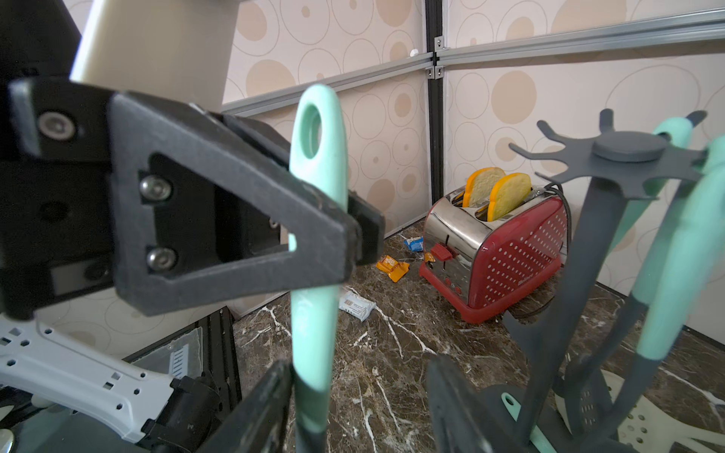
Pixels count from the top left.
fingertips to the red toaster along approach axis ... 11.8 inches.
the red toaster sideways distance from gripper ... 8.8 inches right.
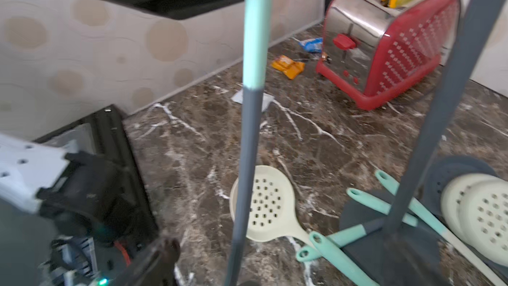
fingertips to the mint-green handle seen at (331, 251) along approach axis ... 6.0 inches.
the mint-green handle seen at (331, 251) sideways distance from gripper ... 2.8 inches right.
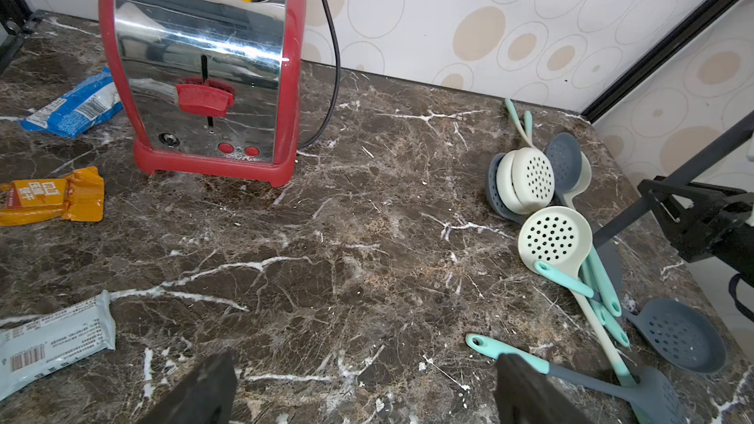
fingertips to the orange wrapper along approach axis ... 8.4 inches.
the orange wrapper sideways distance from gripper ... 12.1 inches left.
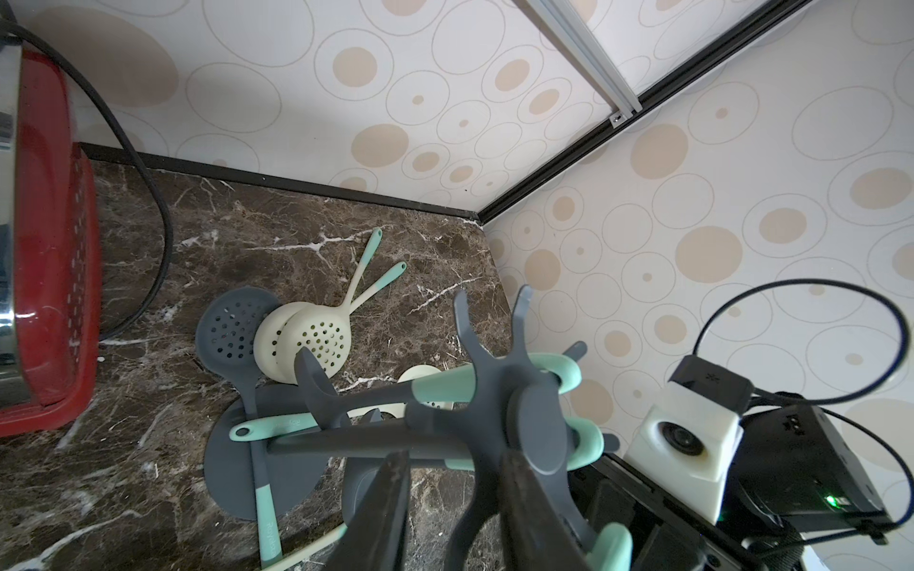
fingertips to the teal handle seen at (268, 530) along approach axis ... 5.4 inches.
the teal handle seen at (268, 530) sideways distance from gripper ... 8.0 inches left.
